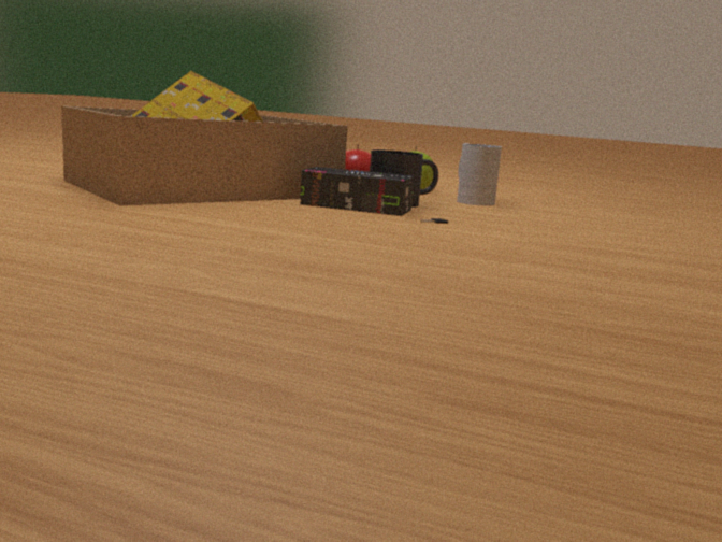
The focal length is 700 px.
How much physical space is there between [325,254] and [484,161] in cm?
52.8

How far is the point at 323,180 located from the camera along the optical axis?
3.475ft

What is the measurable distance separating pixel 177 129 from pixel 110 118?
9.0 cm

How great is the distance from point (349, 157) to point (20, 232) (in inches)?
23.58

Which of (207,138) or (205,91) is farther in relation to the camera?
(205,91)

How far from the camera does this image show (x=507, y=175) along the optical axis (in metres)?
1.789

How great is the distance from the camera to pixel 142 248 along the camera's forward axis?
2.367ft

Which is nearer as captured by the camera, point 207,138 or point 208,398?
point 208,398

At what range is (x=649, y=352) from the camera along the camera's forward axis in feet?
1.683

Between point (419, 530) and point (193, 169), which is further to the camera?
point (193, 169)

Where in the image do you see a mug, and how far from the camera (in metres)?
[478, 174], 1.198 metres

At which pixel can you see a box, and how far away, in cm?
[357, 190], 104.9 cm

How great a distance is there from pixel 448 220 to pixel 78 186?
0.575 meters

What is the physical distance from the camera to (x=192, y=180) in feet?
3.336

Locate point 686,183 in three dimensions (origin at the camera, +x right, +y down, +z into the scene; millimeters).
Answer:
(901, -243, 1941)

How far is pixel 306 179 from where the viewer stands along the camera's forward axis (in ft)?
3.499

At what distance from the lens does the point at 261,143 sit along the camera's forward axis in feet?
3.516

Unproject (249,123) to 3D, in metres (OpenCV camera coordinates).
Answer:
(-0.167, -0.221, 1.052)

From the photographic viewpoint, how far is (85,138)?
1.048 metres
